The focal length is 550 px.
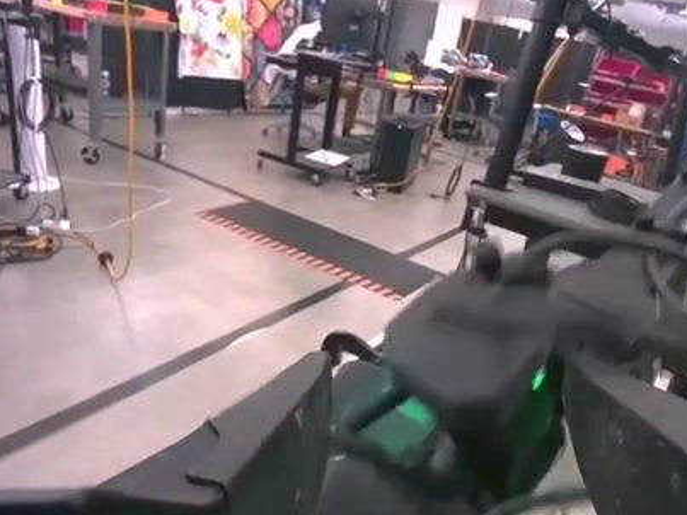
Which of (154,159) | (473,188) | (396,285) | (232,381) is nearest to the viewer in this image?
(473,188)

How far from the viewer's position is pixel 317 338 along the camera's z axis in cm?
236.4

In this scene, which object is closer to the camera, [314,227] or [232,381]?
[232,381]

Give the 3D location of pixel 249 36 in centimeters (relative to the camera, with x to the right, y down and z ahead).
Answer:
(-94.6, -227.5, 591.5)

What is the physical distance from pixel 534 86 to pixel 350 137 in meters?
4.113

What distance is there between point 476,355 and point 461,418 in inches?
0.93

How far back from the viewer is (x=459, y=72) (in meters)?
5.144

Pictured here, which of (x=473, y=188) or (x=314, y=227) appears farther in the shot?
(x=314, y=227)

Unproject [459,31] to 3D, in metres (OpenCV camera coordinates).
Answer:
(1.095, -2.111, 5.157)

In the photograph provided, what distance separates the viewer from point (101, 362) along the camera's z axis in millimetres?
2015

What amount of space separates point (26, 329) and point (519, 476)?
2.278 metres

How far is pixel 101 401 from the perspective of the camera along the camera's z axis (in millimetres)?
1825

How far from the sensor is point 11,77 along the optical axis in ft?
10.011

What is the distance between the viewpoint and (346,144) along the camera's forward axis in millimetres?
5030

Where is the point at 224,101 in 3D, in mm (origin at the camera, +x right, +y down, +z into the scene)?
(-1219, -1618, 5970)

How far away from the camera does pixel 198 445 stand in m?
0.068

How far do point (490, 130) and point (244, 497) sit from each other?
225.52 inches

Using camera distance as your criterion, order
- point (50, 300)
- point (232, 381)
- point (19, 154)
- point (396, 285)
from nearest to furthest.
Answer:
point (232, 381) < point (50, 300) < point (396, 285) < point (19, 154)

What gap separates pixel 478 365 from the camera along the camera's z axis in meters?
0.197

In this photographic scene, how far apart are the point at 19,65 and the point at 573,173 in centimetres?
290.1

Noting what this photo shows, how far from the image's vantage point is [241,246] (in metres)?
3.113

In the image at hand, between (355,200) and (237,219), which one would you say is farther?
(355,200)

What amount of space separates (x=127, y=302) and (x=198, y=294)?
0.299m
